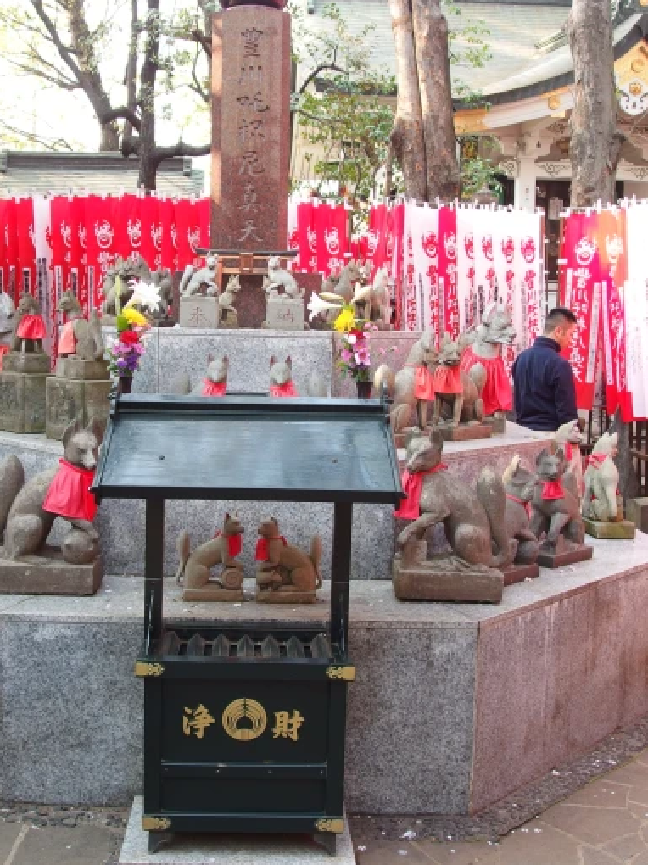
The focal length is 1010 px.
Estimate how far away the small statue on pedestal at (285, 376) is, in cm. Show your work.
Edge pixels: (286, 356), (286, 397)
Actual span ≈ 27.4 cm
Span in the image = 397 - 356 = 41 px
Depth = focal length · actual span / span in the image = 1010 · 27.4 / 41 = 675.0 cm
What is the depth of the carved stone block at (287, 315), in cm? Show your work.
Edge pixels: (265, 312), (305, 312)
Actual span ≈ 30.3 cm
Span in the image = 305 - 265 = 40 px
Depth = focal length · actual span / span in the image = 1010 · 30.3 / 40 = 765.1 cm
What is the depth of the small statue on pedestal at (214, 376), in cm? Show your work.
Edge pixels: (216, 356), (213, 396)
Actual span ≈ 26.7 cm
Span in the image = √((216 - 213)² + (396 - 356)²) = 40 px
Depth = focal length · actual span / span in the image = 1010 · 26.7 / 40 = 674.2 cm
